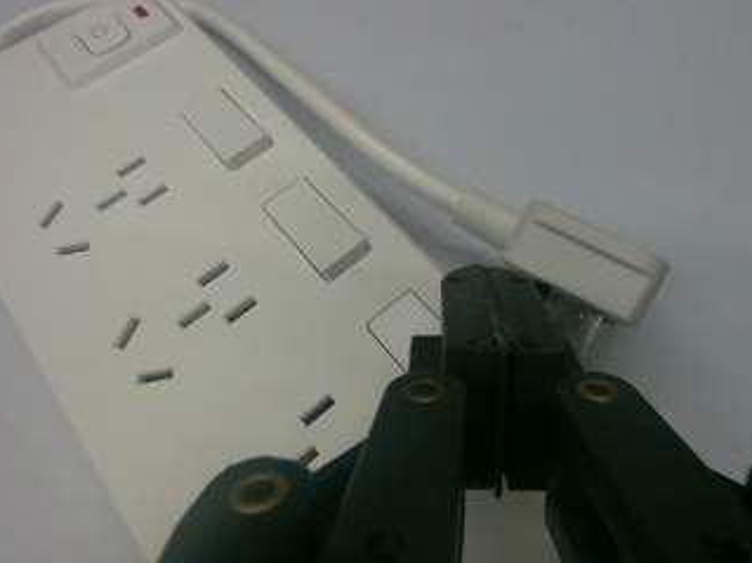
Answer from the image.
> If the white plug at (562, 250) slid steadily rightward across the picture while the power strip stayed put, would their side-to-side gap shrink at first?
no
> Going by the picture, should the power strip be shifted left or right to make it more off-centre?
left
> To move the white plug toward the middle of the image, do I slide it right or left?
left
